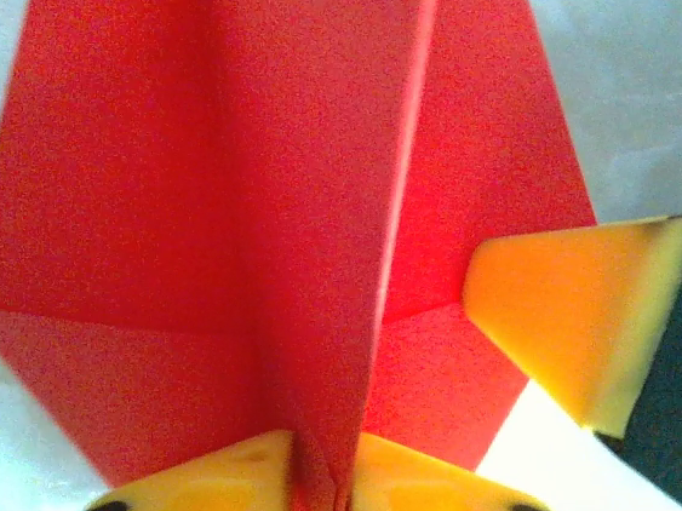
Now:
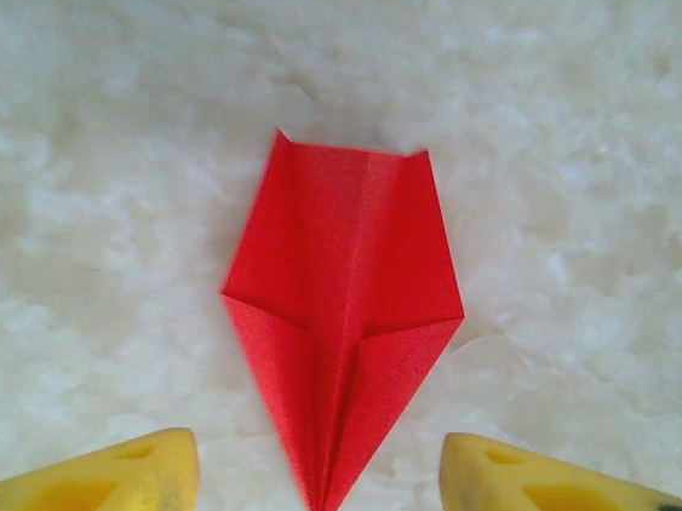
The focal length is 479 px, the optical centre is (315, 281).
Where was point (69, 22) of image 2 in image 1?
out of view
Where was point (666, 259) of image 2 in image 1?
out of view
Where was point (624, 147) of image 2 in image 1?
out of view
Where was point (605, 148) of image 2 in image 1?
out of view
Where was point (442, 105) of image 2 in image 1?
out of view
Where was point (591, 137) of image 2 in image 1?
out of view
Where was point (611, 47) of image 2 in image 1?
out of view
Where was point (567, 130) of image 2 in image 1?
out of view
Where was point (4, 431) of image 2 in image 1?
out of view
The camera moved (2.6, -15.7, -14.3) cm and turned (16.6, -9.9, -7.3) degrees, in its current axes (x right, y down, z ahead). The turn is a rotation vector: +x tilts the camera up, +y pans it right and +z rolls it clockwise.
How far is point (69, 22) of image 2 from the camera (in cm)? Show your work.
In image 1: out of view, so can't triangulate
Estimated depth ≈ 26.6 cm
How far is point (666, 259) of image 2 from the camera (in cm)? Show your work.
In image 1: out of view, so can't triangulate
Estimated depth ≈ 27.9 cm
